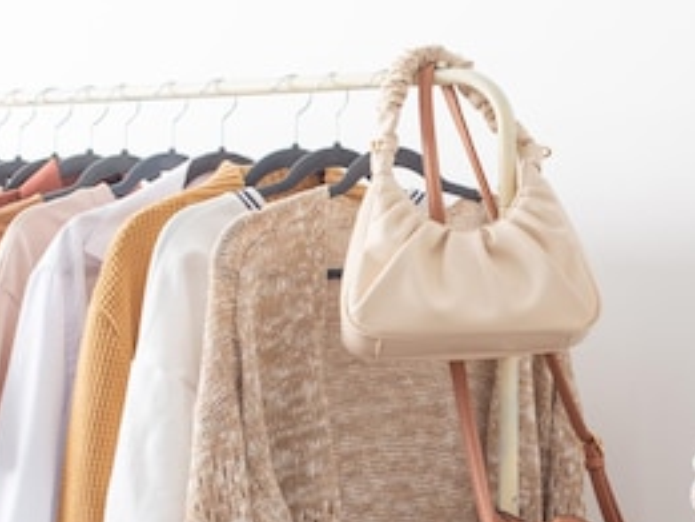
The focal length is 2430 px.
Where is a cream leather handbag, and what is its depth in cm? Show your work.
Pixel: (462, 246)
Edges: (424, 49), (485, 358)
Size in pixels = √((485 − 424)² + (358 − 49)²) = 315 px
Real size ≈ 26.4 cm
Distance = focal length × real size ÷ size in pixels = 2430 × 26.4 ÷ 315 = 203.7 cm
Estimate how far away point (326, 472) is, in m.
2.159
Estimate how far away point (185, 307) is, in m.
2.141
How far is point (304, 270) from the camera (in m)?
2.184
